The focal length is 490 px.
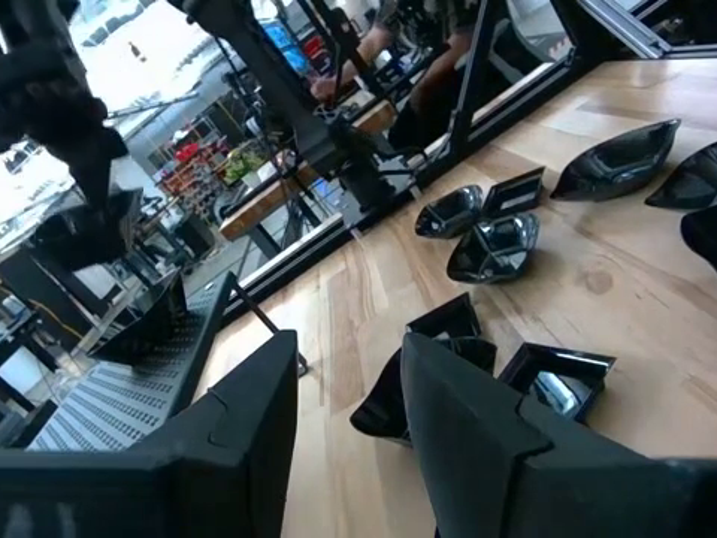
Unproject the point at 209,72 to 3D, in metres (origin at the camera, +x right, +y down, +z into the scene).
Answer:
(-1.252, -1.653, 3.980)

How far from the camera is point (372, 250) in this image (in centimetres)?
68.5

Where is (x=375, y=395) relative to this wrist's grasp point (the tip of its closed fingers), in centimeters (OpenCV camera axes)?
(1.2, 7.2, 24.4)

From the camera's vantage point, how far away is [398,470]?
13.18 inches

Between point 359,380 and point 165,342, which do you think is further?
point 359,380

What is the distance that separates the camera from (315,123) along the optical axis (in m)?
0.68

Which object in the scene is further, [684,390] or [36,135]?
[36,135]

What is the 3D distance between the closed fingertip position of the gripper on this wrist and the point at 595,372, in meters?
0.23

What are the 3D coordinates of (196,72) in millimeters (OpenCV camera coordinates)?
(-1364, -1652, 3967)

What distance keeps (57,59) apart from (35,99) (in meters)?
0.04

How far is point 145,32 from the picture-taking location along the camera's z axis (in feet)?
12.62

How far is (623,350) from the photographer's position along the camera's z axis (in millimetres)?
304

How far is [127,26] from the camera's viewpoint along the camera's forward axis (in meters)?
3.81

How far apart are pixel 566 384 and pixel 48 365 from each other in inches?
152.97

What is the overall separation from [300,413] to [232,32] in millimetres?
494

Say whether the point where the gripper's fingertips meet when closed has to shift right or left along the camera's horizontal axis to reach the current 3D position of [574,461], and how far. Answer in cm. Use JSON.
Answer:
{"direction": "right", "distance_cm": 2.5}

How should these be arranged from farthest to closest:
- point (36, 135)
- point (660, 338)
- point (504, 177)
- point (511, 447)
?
point (504, 177)
point (36, 135)
point (660, 338)
point (511, 447)

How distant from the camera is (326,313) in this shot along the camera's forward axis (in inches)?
24.11

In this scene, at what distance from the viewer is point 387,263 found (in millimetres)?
617

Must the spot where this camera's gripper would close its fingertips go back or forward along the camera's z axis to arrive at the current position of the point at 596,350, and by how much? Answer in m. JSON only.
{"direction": "forward", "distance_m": 0.206}

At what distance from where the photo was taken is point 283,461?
0.267 ft

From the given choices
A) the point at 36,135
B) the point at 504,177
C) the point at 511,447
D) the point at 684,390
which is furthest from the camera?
the point at 504,177

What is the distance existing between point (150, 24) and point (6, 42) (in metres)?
4.16

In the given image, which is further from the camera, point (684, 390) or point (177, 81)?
point (177, 81)

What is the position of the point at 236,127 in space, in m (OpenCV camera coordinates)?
(-1.059, -1.223, 4.128)

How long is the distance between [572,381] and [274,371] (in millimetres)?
261

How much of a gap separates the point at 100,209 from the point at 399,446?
0.32m
